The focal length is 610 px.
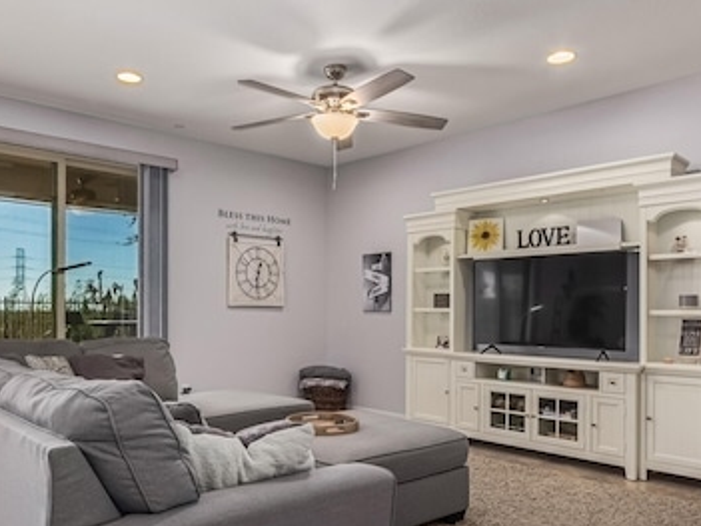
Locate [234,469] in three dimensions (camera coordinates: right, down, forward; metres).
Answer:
(-0.31, 0.56, 1.62)

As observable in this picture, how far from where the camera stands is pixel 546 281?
15.2ft

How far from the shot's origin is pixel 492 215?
525 cm

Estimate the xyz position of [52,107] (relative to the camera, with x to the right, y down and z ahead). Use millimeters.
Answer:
(-2299, -1193, 4773)

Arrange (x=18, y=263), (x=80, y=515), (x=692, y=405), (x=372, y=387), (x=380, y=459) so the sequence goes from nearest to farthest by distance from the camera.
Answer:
(x=80, y=515)
(x=380, y=459)
(x=692, y=405)
(x=18, y=263)
(x=372, y=387)

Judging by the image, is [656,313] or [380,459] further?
[656,313]

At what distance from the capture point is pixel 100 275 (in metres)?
5.07

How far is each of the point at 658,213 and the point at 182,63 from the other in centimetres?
317

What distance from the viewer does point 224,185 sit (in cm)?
581

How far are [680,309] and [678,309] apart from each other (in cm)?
3

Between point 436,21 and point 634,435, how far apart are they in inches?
110

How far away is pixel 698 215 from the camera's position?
13.4ft

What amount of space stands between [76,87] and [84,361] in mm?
1991

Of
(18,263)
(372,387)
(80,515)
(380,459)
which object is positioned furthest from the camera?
(372,387)

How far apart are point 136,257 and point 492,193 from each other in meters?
3.01

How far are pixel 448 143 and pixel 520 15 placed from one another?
7.80 ft

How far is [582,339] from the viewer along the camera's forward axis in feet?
14.4

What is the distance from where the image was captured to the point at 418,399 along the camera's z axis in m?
5.24

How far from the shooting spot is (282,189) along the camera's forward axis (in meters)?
6.27

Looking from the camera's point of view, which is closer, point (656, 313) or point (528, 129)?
point (656, 313)

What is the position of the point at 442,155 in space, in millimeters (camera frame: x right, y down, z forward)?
(836, -974, 5695)

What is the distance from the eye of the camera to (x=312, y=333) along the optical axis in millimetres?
6460

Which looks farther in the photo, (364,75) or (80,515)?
(364,75)
